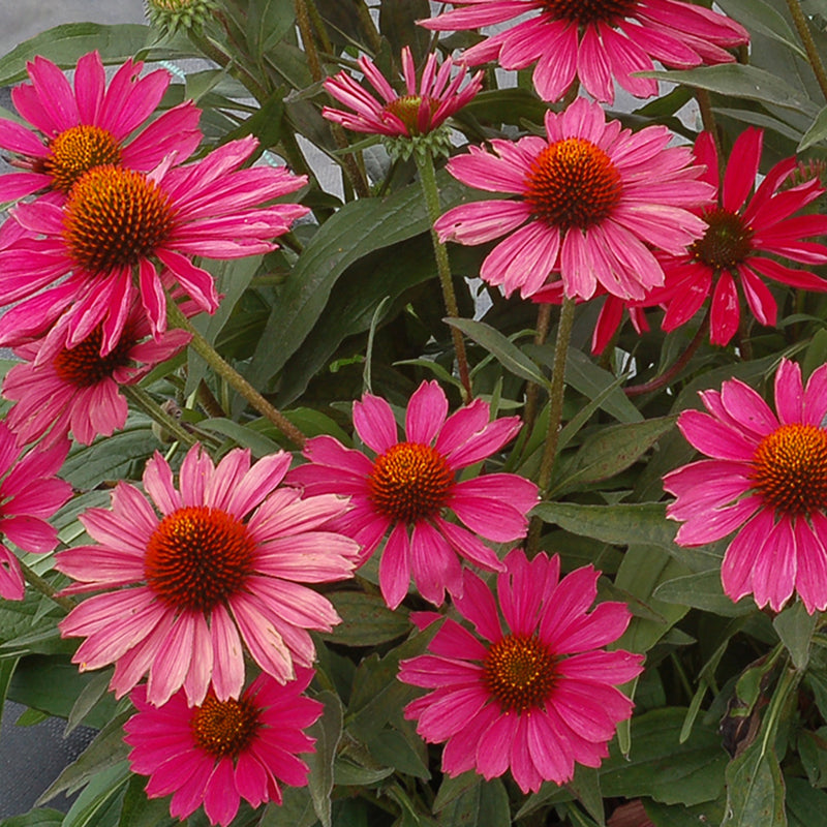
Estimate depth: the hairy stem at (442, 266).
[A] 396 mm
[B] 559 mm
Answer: B
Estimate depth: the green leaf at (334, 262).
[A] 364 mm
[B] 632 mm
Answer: B
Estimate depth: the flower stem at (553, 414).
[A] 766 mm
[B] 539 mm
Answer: B
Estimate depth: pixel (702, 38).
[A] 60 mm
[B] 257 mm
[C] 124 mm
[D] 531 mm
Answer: D
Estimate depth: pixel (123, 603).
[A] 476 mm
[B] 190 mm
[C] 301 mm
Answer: A
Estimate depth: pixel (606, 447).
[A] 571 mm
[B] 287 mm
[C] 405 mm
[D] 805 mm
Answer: A
